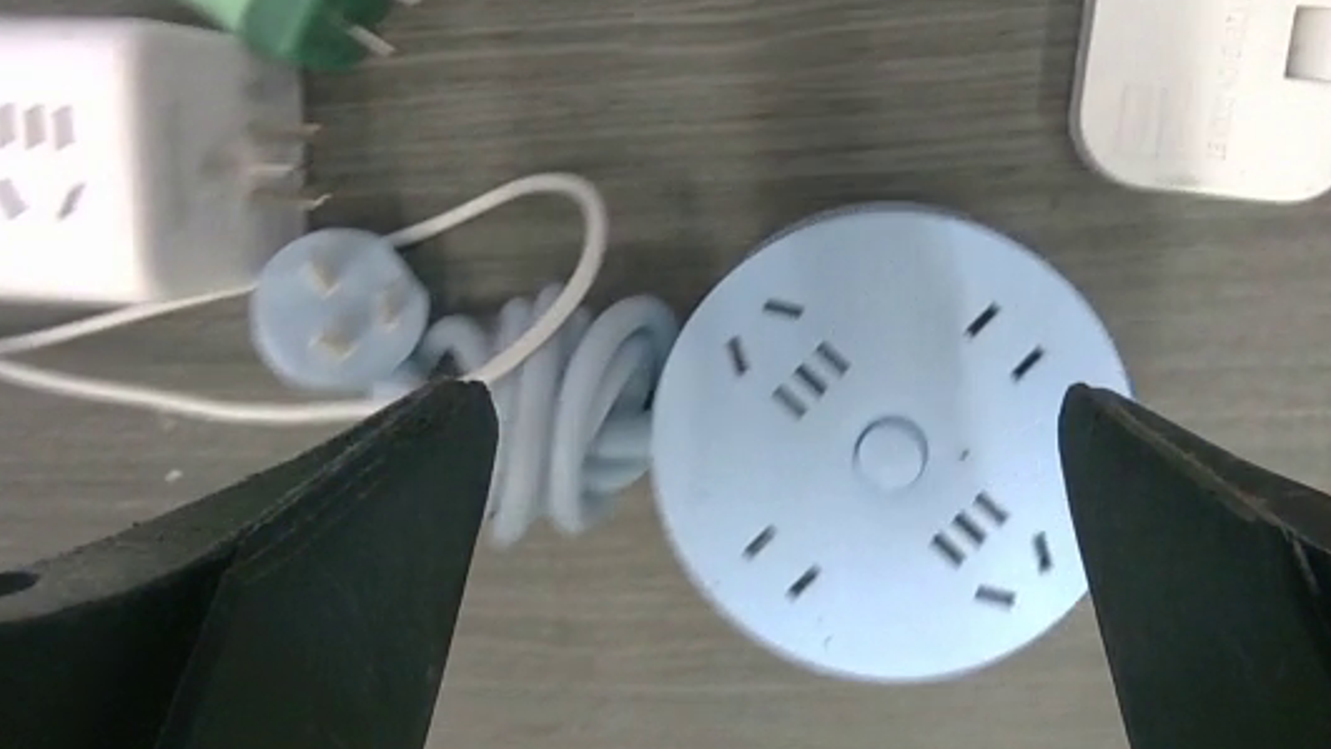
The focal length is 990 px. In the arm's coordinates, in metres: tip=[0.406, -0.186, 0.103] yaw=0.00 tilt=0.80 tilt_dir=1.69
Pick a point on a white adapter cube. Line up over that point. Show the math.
White adapter cube: at (119, 156)
Spot straight below the gripper: (808, 355)
Error right in the image ≈ -0.130 m
Error up in the image ≈ 0.041 m
Image right, in the arm's axes = (cos(yaw), sin(yaw)) = (cos(0.00), sin(0.00)) = (1.000, 0.000)
Image up, in the arm's axes = (-sin(yaw), cos(yaw)) = (0.000, 1.000)
Move = error right × image right + error up × image up = -0.130 × (1.000, 0.000) + 0.041 × (0.000, 1.000) = (-0.130, 0.041) m
New position = tip + move = (0.406, -0.186) + (-0.130, 0.041) = (0.276, -0.145) m
Distance to move = √((-0.130)² + 0.041²) = 0.136 m
Already lined up (within 0.02 m)? 0.136 ≥ 0.02, so no
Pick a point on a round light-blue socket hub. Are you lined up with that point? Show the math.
Round light-blue socket hub: at (888, 439)
Spot straight below the gripper: (808, 355)
Error right in the image ≈ 0.016 m
Error up in the image ≈ -0.017 m
Image right, in the arm's axes = (cos(yaw), sin(yaw)) = (cos(0.00), sin(0.00)) = (1.000, 0.000)
Image up, in the arm's axes = (-sin(yaw), cos(yaw)) = (0.000, 1.000)
Move = error right × image right + error up × image up = 0.016 × (1.000, 0.000) + (-0.017) × (0.000, 1.000) = (0.016, -0.017) m
New position = tip + move = (0.406, -0.186) + (0.016, -0.017) = (0.422, -0.203) m
Distance to move = √(0.016² + (-0.017)²) = 0.023 m
Lined up (within 0.02 m)? 0.023 ≥ 0.02, so no
